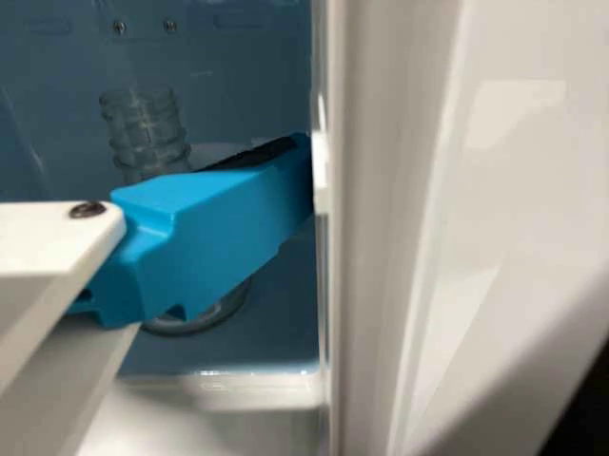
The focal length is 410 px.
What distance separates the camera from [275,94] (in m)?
0.270

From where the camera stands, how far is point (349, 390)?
0.352 feet

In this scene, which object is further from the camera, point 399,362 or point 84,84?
point 84,84

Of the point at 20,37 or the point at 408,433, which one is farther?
the point at 20,37

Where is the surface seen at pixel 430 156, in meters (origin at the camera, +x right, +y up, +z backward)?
(0.019, 0.011, -0.060)

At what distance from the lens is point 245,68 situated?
0.261 metres

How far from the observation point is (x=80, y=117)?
278 millimetres

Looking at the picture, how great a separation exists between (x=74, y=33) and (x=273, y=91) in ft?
0.400

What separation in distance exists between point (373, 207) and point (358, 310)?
0.088 feet

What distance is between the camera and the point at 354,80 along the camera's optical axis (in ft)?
0.204

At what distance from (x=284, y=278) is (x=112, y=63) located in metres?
0.176

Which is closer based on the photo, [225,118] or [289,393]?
[289,393]

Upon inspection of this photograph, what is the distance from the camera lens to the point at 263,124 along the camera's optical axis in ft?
0.923

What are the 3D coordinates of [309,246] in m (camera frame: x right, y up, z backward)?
(0.007, -0.013, -0.313)

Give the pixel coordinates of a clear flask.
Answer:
(144,124)

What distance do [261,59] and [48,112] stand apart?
5.75 inches

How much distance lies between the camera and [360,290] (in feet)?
0.281

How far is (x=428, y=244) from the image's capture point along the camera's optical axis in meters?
0.067
